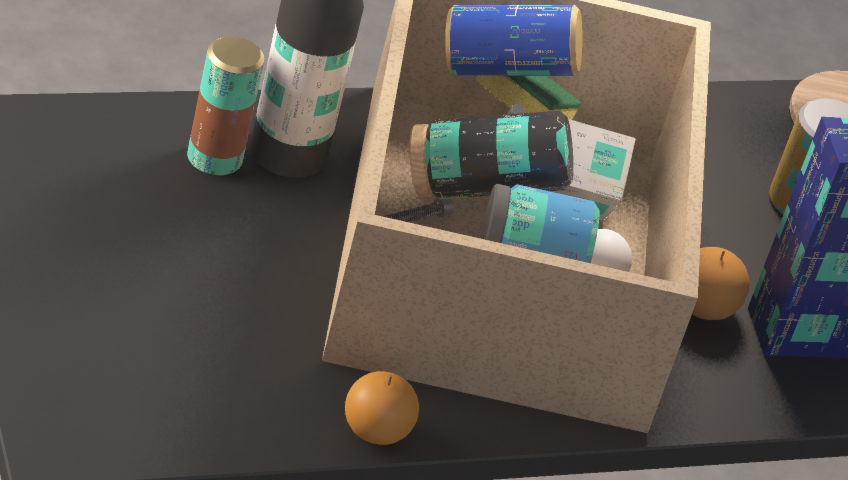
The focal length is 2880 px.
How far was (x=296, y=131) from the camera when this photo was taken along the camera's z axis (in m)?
2.706

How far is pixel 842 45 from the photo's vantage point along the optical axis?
14.196 ft

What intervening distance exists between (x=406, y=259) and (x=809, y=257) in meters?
0.388

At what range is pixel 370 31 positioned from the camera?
162.07 inches

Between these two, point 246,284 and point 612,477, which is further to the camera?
point 612,477

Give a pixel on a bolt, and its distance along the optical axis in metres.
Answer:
(425, 211), 2.724 metres

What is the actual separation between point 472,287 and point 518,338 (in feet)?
0.229

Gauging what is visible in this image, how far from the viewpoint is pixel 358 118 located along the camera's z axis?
2.830m

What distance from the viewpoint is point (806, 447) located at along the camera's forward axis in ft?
8.638

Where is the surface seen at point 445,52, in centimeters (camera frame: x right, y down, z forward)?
(2.1, -18.3, 281.6)

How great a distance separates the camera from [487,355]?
2545 millimetres

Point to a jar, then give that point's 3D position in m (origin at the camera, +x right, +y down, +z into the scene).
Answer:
(542, 221), at (0.105, -0.016, 2.558)

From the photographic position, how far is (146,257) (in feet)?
8.603

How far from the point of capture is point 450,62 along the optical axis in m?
2.689

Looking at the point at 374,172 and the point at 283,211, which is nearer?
the point at 374,172

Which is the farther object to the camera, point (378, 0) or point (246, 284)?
point (378, 0)

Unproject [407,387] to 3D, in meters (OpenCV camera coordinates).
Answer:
(-0.014, 0.127, 2.488)

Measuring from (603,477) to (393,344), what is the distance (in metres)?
1.054

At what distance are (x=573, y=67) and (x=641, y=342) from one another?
0.302 meters
